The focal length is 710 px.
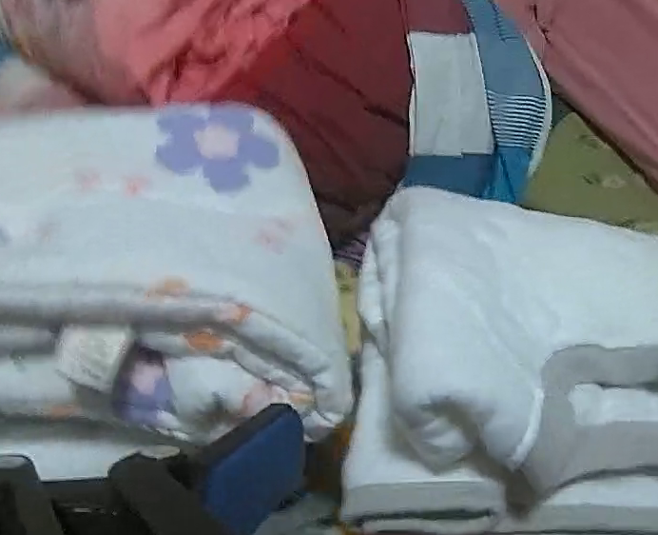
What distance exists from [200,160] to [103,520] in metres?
0.193

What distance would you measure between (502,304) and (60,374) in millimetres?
155

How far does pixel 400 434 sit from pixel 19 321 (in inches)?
5.17

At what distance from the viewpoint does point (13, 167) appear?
247 millimetres

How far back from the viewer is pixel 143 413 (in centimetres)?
23.5

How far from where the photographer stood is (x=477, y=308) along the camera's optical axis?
0.758 ft

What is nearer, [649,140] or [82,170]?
[82,170]

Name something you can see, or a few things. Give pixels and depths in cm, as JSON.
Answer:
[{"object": "folded white garment", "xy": [576, 362], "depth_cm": 22.6}]

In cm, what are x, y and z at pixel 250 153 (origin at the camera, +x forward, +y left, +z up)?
(28.5, 3.3, 4.5)

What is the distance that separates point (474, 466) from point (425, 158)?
1.055 feet

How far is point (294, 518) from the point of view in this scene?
30.7 centimetres

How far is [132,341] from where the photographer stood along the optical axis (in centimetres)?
22.4

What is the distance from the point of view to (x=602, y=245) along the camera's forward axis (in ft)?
0.895

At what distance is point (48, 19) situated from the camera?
1.731 feet

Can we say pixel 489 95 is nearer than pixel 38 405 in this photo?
No

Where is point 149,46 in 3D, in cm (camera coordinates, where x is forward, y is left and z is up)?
(47.4, 13.2, 15.1)

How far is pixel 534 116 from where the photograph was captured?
0.516m

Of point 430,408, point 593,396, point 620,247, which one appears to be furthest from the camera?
point 620,247
